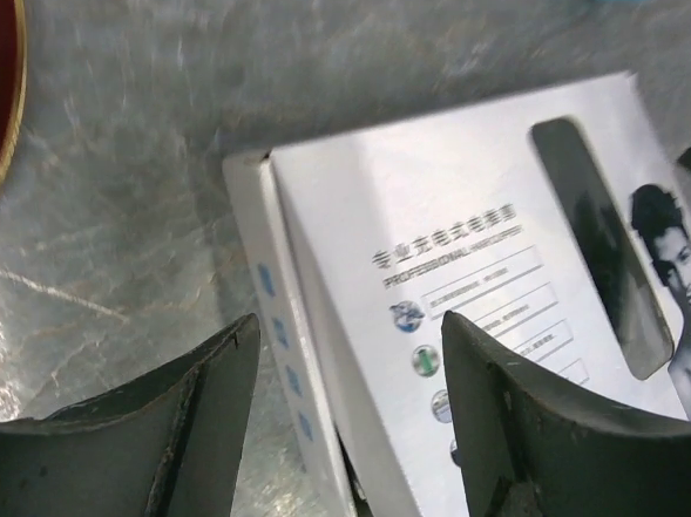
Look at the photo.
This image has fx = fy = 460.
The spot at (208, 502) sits 97 millimeters from the camera.
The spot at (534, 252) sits 229 millimeters from the camera.
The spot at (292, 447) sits 288 millimeters from the camera.
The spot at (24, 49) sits 169 millimeters from the camera.
